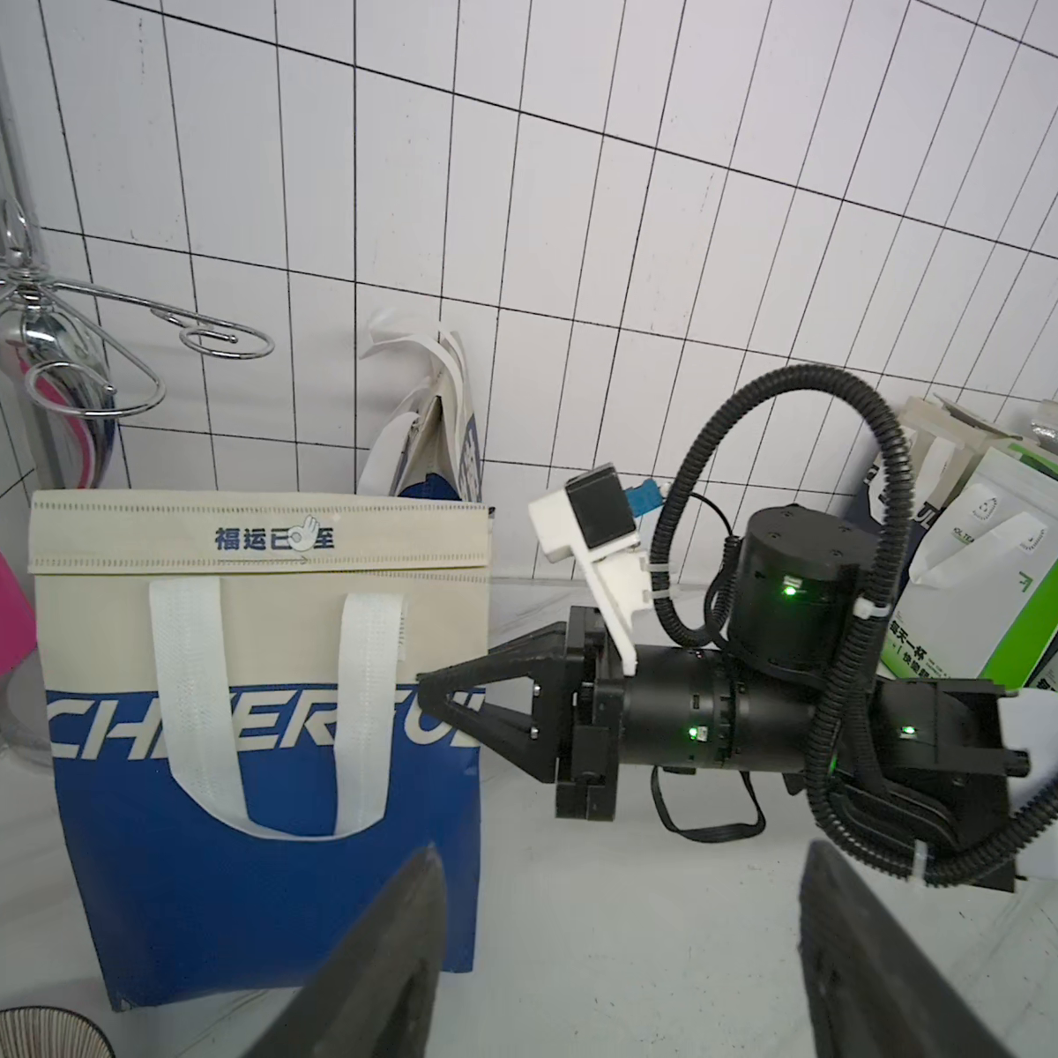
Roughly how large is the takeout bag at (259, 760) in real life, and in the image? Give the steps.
True size ≈ 25.4 cm
Opposite edges: (259, 494), (259, 987)
Size in pixels = 987 − 494 = 493 px
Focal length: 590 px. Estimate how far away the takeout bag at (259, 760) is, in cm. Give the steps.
Distance = focal length × true size / size in pixels = 590 × 25.4 / 493 = 30.4 cm
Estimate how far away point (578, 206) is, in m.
0.58
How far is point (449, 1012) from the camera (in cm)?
35.0
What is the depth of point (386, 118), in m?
0.51
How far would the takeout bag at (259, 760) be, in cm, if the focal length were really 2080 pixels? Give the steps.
Distance = focal length × true size / size in pixels = 2080 × 25.4 / 493 = 107.2 cm
